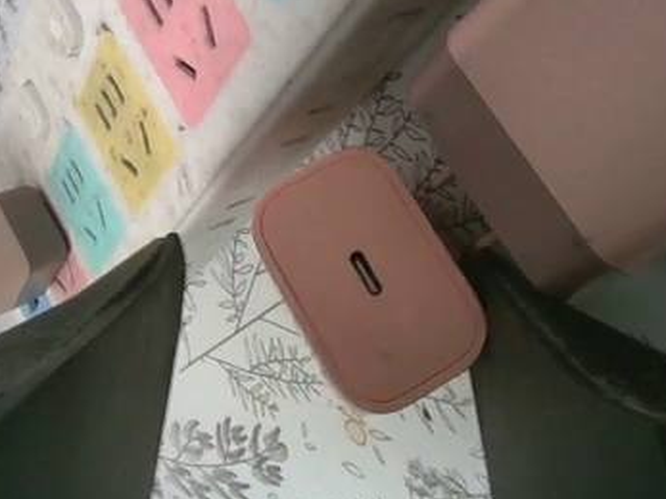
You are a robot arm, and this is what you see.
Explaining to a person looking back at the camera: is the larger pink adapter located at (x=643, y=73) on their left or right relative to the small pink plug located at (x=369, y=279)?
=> left
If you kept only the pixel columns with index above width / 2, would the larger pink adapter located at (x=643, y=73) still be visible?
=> yes
